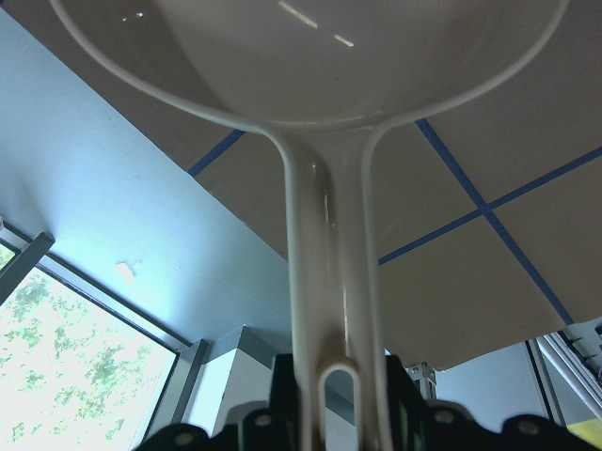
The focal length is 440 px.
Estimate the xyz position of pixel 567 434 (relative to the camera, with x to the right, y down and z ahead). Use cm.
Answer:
(6.2, 4.9, 10.2)

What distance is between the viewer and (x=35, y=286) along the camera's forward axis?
6.211 feet

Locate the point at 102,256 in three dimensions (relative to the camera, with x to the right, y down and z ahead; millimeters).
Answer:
(-801, 118, 1734)

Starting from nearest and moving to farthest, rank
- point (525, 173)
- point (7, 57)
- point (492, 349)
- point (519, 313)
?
point (525, 173) < point (519, 313) < point (492, 349) < point (7, 57)

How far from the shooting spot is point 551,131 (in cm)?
41.0

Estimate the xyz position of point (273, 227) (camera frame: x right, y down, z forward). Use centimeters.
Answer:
(-3.6, 0.1, 52.1)

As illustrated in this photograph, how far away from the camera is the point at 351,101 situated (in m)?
0.218

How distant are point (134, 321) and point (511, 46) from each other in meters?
2.059

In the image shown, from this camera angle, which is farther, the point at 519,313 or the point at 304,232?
the point at 519,313

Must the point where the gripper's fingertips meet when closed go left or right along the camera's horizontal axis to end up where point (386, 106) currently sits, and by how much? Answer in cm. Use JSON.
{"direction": "right", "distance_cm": 2.9}

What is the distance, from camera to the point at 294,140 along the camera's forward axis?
0.522ft

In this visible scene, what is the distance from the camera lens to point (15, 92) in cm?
129.0

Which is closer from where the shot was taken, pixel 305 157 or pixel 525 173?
pixel 305 157

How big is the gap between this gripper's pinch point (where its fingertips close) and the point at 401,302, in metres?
0.437

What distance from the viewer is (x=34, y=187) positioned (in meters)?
1.534

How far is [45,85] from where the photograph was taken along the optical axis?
1264 millimetres

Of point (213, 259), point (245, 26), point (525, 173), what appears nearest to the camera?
point (245, 26)

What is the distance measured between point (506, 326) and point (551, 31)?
49.2 cm

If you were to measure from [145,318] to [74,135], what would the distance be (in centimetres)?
90.5

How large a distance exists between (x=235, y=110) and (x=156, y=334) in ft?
6.588

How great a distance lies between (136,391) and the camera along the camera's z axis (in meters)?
2.030

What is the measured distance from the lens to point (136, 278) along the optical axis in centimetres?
179.7

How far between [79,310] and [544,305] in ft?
6.478

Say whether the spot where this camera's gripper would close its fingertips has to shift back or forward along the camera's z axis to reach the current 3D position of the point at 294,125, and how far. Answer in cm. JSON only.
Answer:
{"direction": "forward", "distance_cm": 3.1}

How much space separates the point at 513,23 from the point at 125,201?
59.52 inches

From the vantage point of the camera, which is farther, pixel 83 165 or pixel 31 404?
pixel 31 404

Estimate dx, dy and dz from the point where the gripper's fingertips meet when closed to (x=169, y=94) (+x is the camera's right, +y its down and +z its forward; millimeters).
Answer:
(-66, -111, 15)
